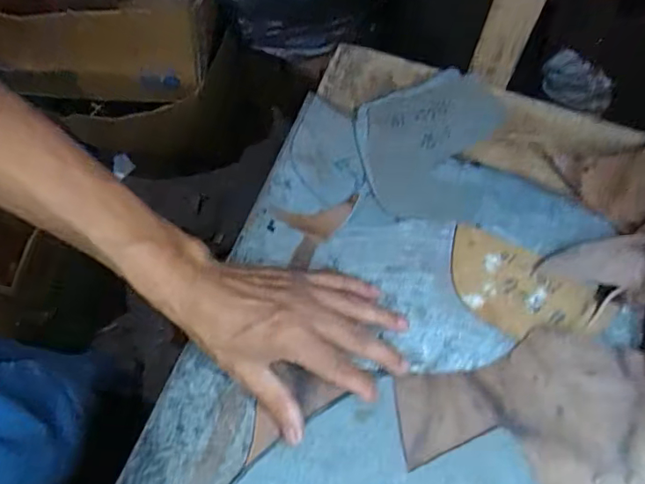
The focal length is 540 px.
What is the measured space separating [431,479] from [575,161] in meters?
0.277

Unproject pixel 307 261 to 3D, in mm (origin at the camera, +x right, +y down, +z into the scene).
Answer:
(-12, 16, 422)

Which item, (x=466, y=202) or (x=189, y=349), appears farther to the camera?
(x=466, y=202)

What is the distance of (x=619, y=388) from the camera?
381mm

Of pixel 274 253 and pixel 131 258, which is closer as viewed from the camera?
pixel 131 258

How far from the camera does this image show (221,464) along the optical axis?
1.203 feet

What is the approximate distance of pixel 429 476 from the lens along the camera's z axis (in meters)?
0.363

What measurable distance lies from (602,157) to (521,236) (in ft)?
0.310

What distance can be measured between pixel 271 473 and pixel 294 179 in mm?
225

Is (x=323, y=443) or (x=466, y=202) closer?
(x=323, y=443)

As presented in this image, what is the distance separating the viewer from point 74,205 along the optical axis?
13.01 inches

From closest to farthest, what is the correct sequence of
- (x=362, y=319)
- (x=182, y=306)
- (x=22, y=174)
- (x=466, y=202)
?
(x=22, y=174) < (x=182, y=306) < (x=362, y=319) < (x=466, y=202)

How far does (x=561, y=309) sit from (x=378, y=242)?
14.9 cm

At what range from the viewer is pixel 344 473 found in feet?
1.194

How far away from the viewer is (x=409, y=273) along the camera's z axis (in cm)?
42.3

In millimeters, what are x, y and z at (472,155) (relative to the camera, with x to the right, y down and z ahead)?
(126, -73, 453)

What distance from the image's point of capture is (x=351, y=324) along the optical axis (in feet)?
1.236

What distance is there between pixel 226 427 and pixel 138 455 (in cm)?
6.2

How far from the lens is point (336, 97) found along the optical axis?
18.89 inches

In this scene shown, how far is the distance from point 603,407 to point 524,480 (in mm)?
76

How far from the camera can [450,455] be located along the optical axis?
369 millimetres

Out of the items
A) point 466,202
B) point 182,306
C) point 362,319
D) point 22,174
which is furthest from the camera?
point 466,202

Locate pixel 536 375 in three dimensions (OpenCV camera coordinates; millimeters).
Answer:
(155, 96, 388)
